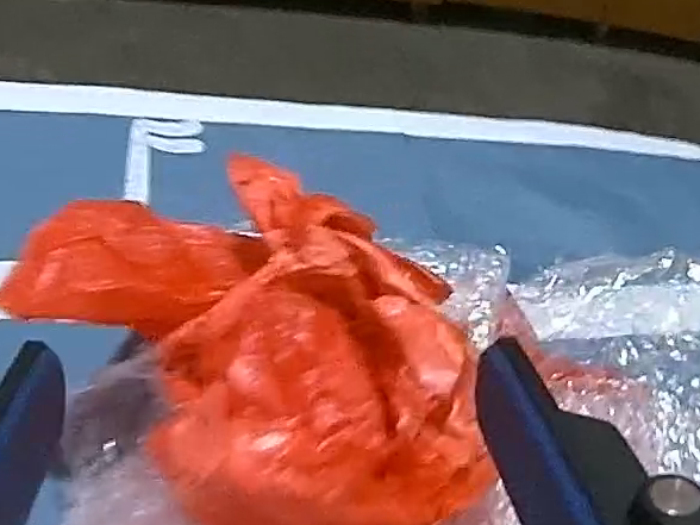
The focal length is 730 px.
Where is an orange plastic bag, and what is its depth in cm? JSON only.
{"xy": [320, 381], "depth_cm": 14.8}
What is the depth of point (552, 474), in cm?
8.3
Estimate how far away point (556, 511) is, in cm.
8.1
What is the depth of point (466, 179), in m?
0.344
